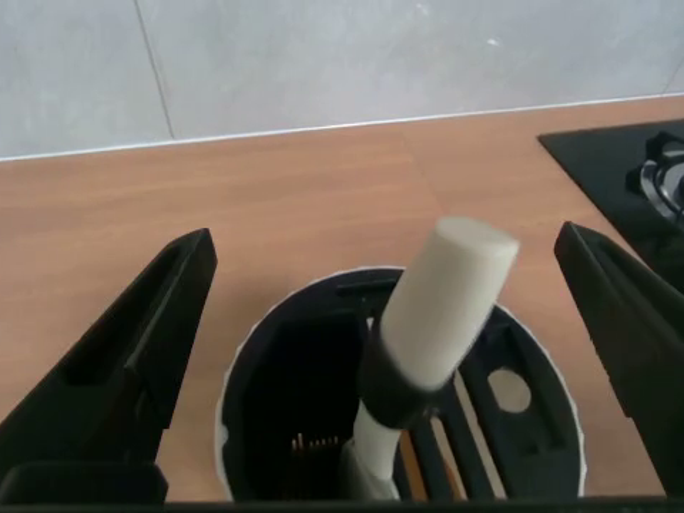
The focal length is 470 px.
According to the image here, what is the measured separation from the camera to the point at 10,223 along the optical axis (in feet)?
1.534

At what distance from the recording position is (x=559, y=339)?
0.413 metres

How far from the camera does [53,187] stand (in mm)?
507

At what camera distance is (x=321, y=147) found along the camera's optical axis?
0.591m

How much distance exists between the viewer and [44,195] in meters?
0.498

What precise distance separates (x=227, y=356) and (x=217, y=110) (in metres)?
0.338

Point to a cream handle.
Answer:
(448,314)

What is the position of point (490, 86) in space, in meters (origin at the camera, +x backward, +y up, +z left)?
(-0.646, 0.238, -0.208)

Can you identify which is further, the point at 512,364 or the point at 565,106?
the point at 565,106

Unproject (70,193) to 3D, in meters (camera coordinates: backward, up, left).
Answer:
(-0.504, 0.068, 0.291)

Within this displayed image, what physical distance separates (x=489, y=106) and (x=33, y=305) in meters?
0.610

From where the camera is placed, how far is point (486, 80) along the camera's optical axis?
0.638 m

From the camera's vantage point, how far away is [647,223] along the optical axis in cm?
52.5

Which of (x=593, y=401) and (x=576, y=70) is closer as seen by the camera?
(x=593, y=401)

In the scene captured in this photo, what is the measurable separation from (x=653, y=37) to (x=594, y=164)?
22.7cm

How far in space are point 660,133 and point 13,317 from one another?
2.669ft

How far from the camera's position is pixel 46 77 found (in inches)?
20.02

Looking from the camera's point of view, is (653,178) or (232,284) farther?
(653,178)
